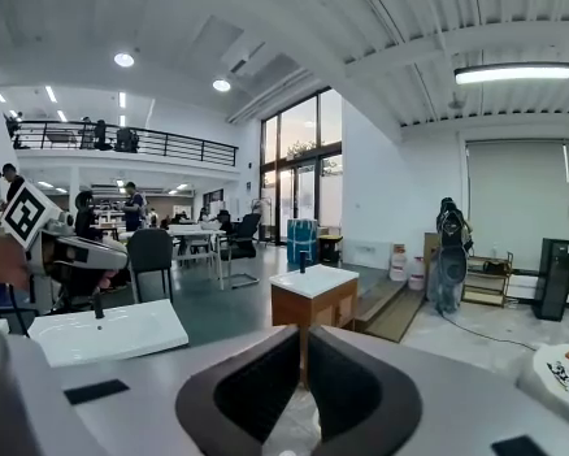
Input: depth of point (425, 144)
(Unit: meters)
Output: 2.81 metres
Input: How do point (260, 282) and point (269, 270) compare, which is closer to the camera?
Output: point (260, 282)
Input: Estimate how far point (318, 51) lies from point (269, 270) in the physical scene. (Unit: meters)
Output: 3.09 metres
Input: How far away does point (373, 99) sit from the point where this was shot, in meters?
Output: 2.19 metres
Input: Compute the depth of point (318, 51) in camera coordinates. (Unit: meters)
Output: 1.47 metres
